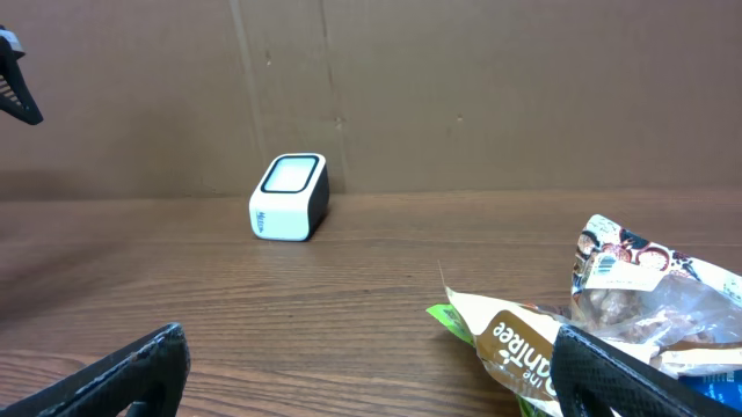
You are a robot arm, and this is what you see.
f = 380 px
jaw tips to the white label at x=617, y=273 forward along the gripper's pointing direction: 6 inches
the white label at x=617, y=273 lateral offset from the gripper axis: right 7 inches
